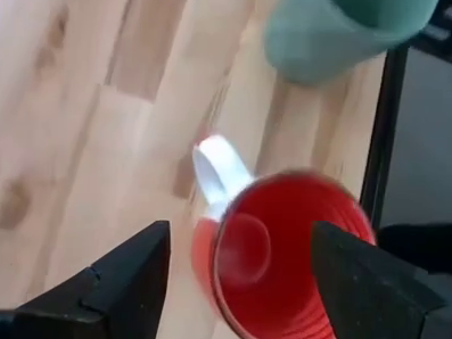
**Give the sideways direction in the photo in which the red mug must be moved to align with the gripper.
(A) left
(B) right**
(A)

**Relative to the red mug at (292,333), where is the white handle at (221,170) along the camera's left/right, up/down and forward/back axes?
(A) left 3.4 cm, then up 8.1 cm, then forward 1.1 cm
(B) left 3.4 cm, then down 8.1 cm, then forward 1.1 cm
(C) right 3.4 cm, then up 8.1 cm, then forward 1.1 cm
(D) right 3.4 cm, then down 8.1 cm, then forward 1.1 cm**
(A)

